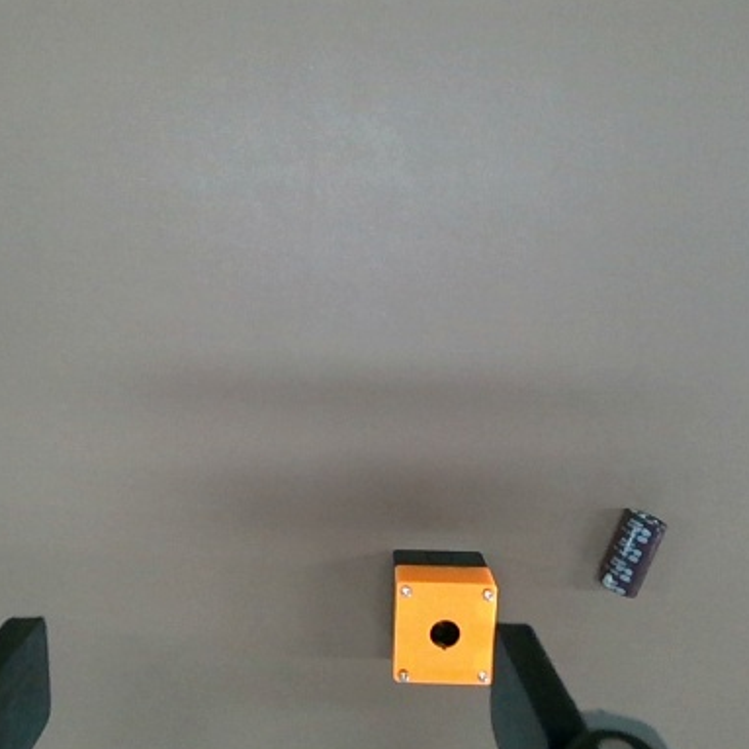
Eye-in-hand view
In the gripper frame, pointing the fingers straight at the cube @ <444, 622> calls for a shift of 10.3 cm right and 17.9 cm down.
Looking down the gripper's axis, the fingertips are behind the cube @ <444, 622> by 38.7 cm.
